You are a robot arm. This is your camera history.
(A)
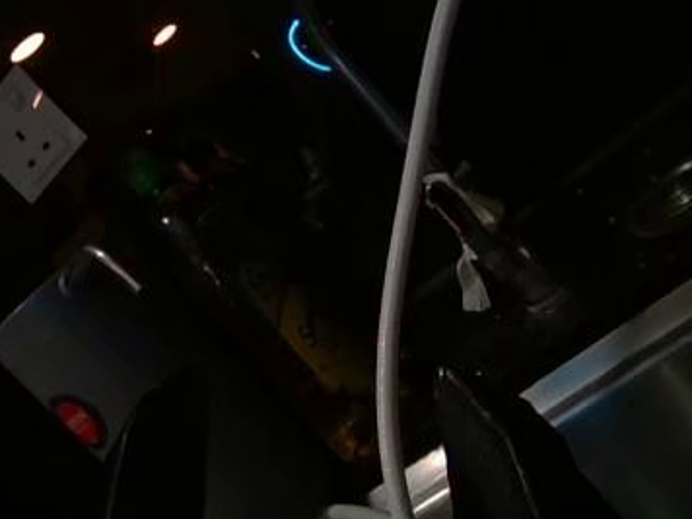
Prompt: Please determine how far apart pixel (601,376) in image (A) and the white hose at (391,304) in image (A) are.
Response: 13.6cm

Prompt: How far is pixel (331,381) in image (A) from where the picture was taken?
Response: 51.3cm

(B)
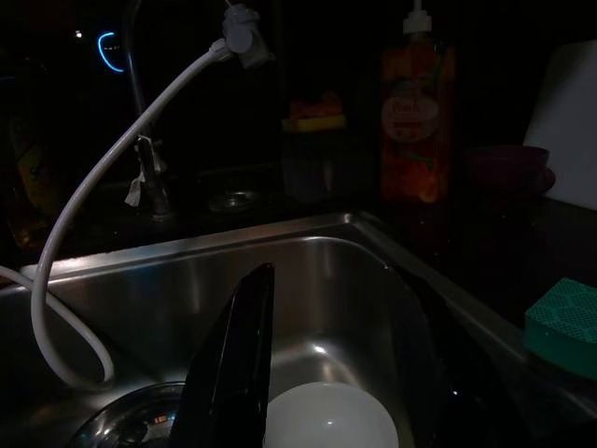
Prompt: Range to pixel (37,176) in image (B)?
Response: 44.1cm

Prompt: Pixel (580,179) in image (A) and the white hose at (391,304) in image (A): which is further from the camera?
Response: pixel (580,179) in image (A)

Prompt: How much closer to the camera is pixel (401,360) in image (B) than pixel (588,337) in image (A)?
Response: 36.4cm

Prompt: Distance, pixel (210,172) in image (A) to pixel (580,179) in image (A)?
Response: 25.3cm

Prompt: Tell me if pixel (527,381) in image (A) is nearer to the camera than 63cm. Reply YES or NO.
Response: YES

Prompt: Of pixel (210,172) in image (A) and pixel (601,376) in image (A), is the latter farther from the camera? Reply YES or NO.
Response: NO

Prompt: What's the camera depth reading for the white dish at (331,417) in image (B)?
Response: 39.9cm

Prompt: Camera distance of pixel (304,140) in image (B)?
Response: 50.0cm

